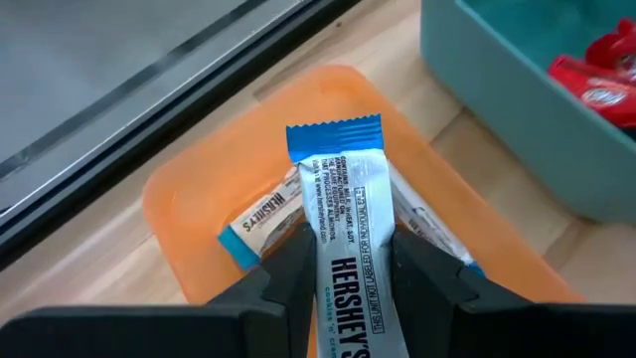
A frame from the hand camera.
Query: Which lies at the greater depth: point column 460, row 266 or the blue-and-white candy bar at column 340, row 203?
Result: The blue-and-white candy bar at column 340, row 203.
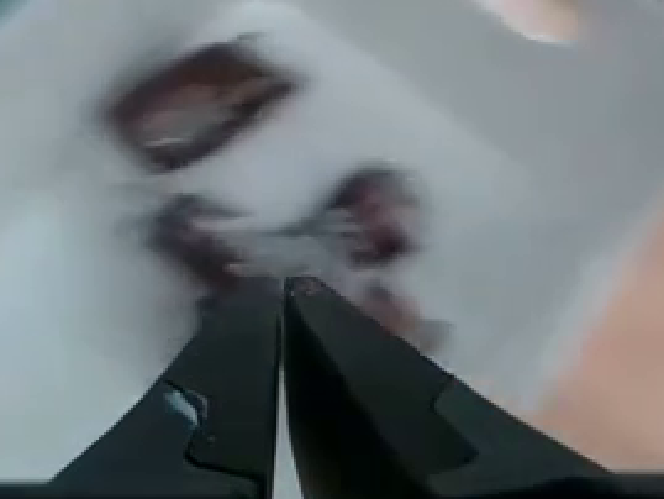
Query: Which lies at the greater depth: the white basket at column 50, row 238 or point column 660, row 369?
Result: Point column 660, row 369.
